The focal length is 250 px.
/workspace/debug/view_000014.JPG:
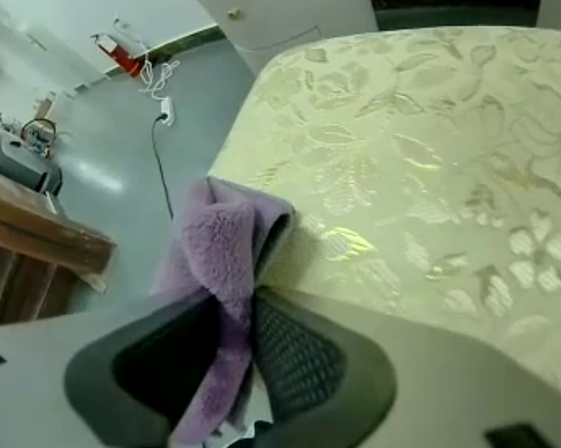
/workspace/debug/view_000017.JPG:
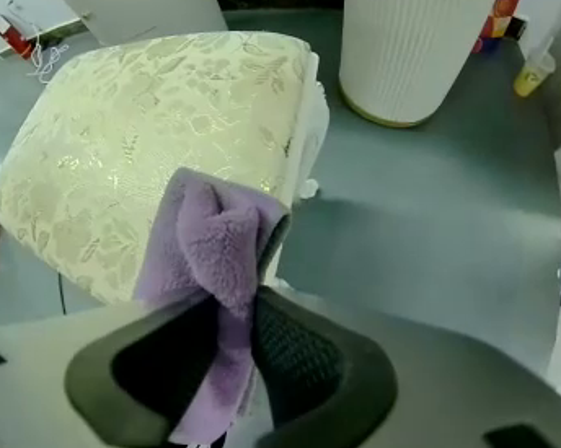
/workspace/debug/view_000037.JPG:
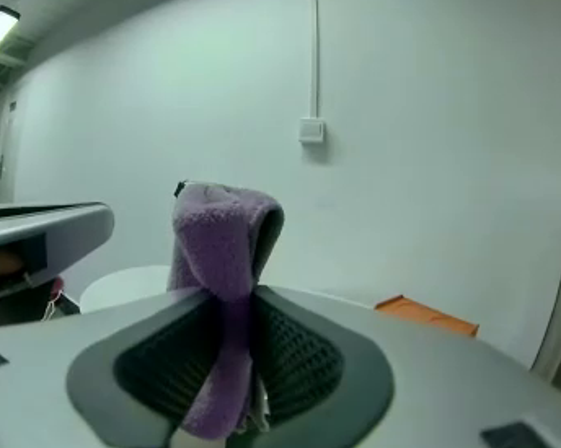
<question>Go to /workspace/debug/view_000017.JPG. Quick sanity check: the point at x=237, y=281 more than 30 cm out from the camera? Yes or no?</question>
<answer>no</answer>
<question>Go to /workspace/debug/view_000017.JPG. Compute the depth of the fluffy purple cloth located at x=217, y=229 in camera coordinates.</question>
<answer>Its depth is about 10 cm.</answer>
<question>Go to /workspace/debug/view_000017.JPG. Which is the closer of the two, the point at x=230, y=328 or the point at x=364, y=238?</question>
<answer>That's the point at x=230, y=328.</answer>
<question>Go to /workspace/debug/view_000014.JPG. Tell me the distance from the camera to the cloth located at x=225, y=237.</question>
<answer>Somewhere near 10 cm.</answer>
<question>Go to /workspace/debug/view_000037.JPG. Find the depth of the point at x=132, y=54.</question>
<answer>About 105 cm from the camera.</answer>
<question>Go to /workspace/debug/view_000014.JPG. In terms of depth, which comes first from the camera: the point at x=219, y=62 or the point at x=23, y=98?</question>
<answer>It's the point at x=219, y=62.</answer>
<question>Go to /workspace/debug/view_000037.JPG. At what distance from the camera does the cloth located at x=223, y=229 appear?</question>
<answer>I'd estimate 10 cm.</answer>
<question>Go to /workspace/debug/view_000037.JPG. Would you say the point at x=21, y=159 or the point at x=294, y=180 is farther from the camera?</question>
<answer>The point at x=21, y=159 is further.</answer>
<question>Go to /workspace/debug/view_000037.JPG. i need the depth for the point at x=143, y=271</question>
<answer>I'd estimate 94 cm.</answer>
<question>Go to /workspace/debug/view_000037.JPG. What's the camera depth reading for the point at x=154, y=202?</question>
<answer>Approximately 112 cm.</answer>
